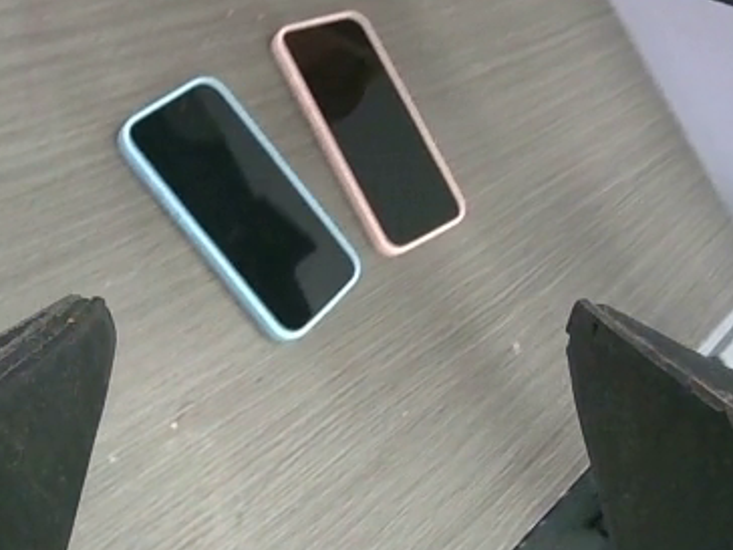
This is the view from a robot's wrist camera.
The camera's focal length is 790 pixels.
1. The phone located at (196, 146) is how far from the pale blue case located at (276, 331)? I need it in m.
around 0.113 m
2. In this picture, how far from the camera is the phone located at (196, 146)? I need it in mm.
around 444 mm
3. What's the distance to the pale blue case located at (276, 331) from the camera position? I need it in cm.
around 43.5 cm
